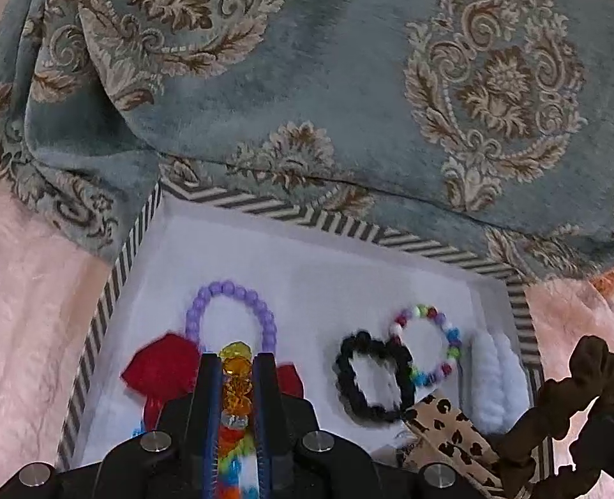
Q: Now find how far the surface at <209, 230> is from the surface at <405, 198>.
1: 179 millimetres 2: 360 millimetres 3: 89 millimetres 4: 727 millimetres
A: 1
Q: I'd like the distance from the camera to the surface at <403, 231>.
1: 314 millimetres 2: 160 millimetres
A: 1
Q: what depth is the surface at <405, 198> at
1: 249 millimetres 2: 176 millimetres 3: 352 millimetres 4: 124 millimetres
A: 3
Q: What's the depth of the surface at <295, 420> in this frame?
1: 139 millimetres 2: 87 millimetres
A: 2
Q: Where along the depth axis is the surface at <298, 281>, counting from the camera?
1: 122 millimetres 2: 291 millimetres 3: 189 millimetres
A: 2
